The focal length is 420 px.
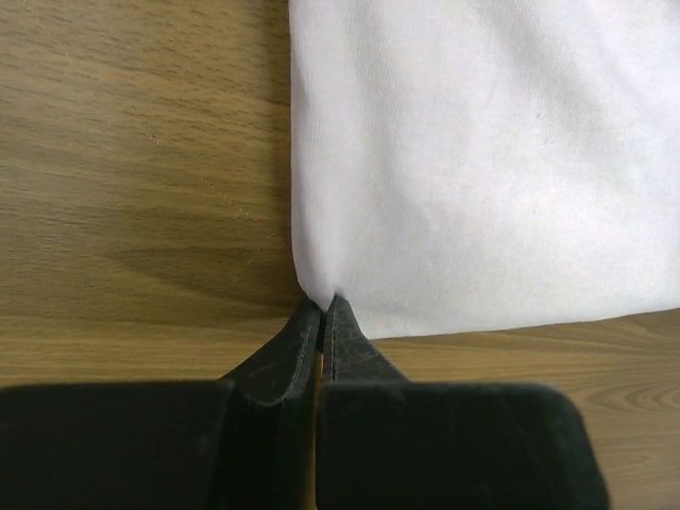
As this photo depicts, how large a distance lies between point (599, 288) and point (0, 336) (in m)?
0.212

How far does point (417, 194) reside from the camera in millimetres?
128

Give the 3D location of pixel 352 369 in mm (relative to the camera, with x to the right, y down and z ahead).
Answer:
(2, 22, 83)

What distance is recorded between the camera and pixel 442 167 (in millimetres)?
126

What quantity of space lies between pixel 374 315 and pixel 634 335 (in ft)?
0.545

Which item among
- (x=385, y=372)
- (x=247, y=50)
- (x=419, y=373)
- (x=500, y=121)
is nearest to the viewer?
(x=385, y=372)

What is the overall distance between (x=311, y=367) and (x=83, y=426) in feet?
0.188

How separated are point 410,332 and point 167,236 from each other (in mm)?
95

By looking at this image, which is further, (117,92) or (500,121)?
(500,121)

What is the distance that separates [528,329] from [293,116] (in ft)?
0.488

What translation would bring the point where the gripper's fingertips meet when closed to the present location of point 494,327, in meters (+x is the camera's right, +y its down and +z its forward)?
(0.068, 0.011, 0.022)

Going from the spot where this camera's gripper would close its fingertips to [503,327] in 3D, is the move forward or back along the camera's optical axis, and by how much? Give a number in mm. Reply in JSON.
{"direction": "forward", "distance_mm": 23}

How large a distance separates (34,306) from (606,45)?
18.5 cm

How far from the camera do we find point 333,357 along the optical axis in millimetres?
91

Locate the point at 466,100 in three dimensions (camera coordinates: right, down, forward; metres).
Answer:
(0.036, -0.046, 0.119)

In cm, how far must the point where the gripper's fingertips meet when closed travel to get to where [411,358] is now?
5.5

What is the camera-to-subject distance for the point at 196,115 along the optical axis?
10.6cm

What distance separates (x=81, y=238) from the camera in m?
0.115

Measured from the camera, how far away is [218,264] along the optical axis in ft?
0.430

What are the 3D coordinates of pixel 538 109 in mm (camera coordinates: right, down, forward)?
(59, -46, 126)

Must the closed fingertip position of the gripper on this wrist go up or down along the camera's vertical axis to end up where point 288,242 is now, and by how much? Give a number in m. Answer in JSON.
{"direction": "up", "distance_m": 0.022}

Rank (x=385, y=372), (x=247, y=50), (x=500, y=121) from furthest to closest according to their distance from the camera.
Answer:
1. (x=500, y=121)
2. (x=247, y=50)
3. (x=385, y=372)

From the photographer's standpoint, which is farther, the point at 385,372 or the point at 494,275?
the point at 494,275

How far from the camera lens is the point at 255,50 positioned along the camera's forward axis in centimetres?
10.2

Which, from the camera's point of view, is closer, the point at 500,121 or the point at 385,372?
the point at 385,372

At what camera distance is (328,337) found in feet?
0.340

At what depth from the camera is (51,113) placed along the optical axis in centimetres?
9.7
